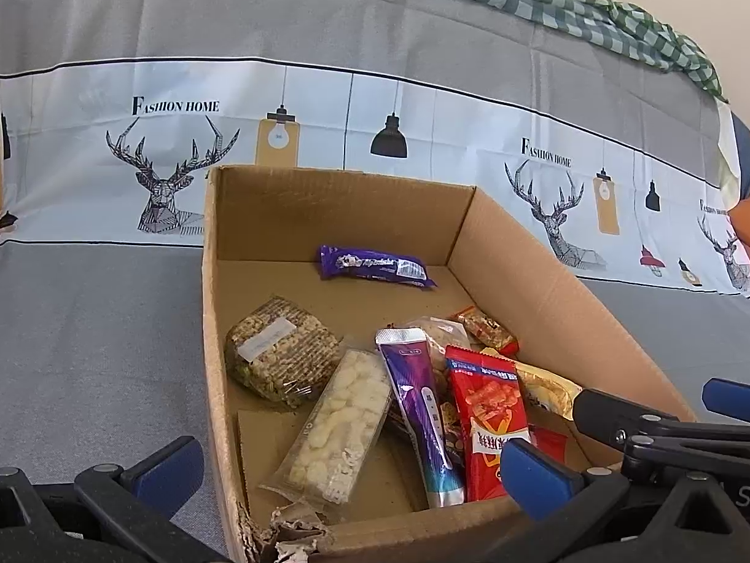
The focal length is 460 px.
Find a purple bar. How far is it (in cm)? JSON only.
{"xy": [377, 265], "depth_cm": 45.5}
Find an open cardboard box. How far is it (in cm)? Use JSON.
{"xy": [526, 264], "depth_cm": 40.0}
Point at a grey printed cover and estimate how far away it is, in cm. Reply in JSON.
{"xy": [59, 351], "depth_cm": 33.8}
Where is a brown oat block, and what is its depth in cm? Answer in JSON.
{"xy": [279, 351], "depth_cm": 32.9}
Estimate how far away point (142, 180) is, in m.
0.545
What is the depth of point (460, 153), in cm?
67.3
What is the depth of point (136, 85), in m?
0.510
